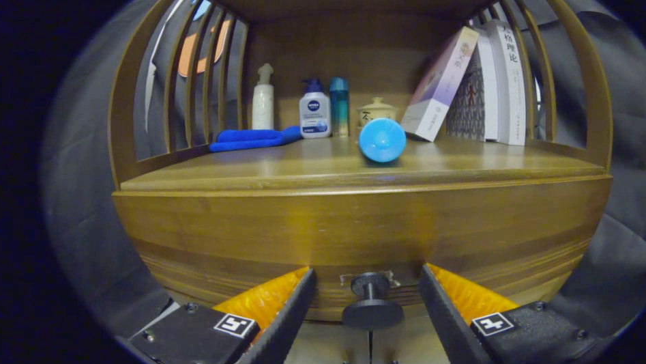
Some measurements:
How far back from the lens is the blue pump at x=314, y=110?
Answer: 40.5cm
Can you tell how far pixel x=527, y=177 is from the camera?
Answer: 9.8cm
The drawer at x=363, y=235 — depth?
Answer: 12.4cm
Give me the range from the camera to pixel x=229, y=106.
Answer: 40.4cm
